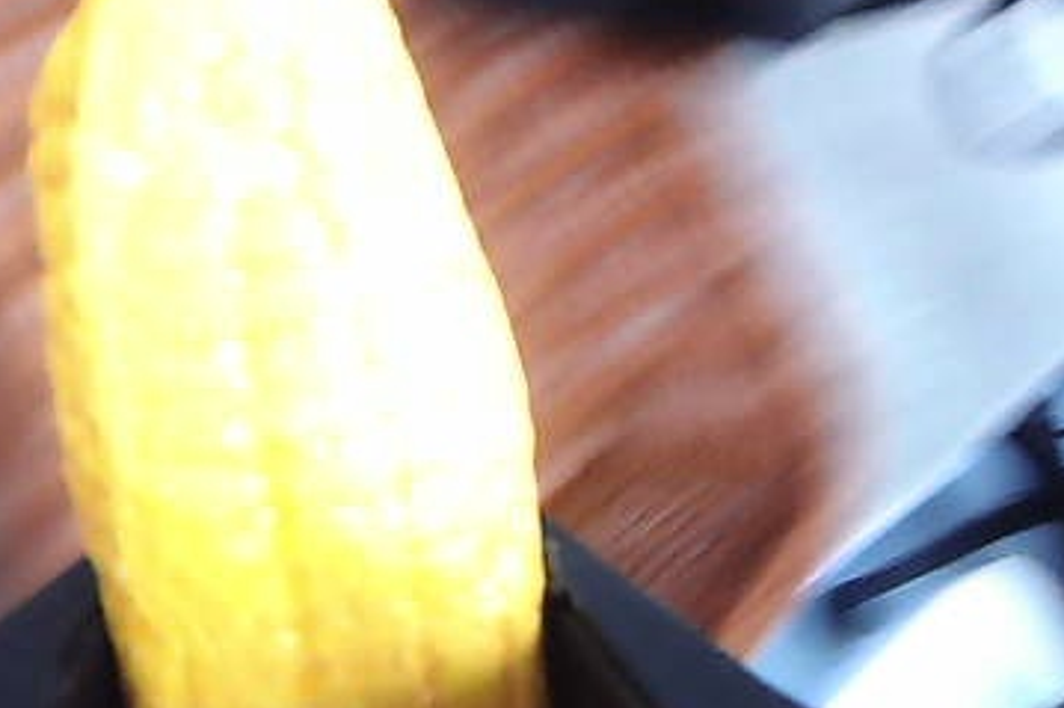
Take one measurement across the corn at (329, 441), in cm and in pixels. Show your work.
Real span ≈ 4.1 cm
Opposite edges: (66, 481), (529, 412)
Span in the image = √((529 − 66)² + (481 − 412)²) = 468 px
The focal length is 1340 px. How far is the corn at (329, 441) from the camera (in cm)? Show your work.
Distance = focal length × real span ÷ span in the image = 1340 × 4.1 ÷ 468 = 11.7 cm
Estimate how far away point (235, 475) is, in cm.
11.0
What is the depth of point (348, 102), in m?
0.114
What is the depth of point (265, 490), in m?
0.110
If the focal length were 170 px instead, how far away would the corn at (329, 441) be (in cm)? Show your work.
Distance = focal length × real span ÷ span in the image = 170 × 4.1 ÷ 468 = 1.5 cm
